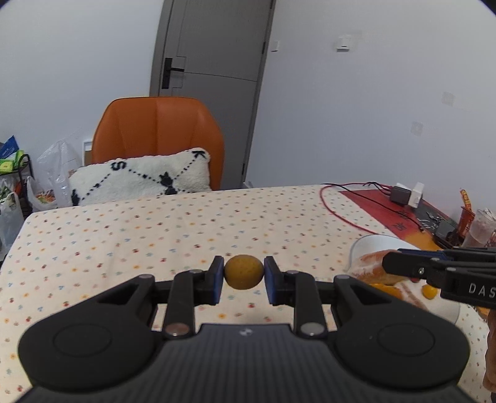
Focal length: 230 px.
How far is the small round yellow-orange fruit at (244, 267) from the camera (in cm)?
14.7
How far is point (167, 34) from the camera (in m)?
1.224
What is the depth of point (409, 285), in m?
0.265
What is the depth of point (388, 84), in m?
0.792
